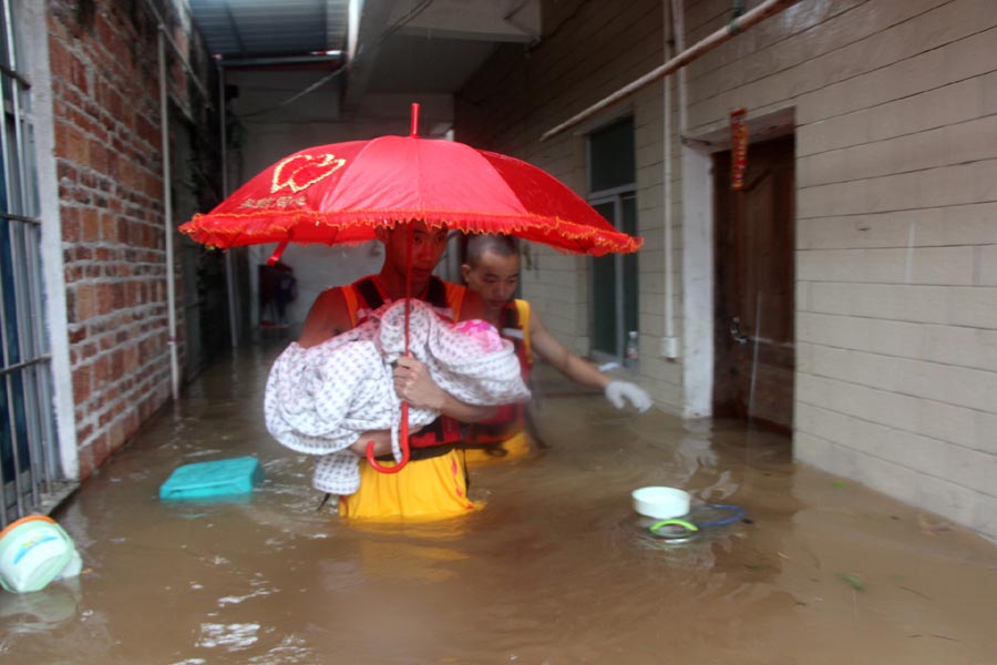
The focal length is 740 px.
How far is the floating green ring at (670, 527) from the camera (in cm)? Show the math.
Opposite edges: (648, 528), (699, 528)
Physical size ≈ 23.1 cm
Size in the image = 699 − 648 = 51 px
Depth = focal length × physical size / size in the image = 740 × 23.1 / 51 = 335.2 cm
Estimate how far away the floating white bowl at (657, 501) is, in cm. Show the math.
Opposite edges: (632, 503), (690, 503)
Physical size ≈ 27.3 cm
Size in the image = 690 − 632 = 58 px
Depth = focal length × physical size / size in the image = 740 × 27.3 / 58 = 348.3 cm
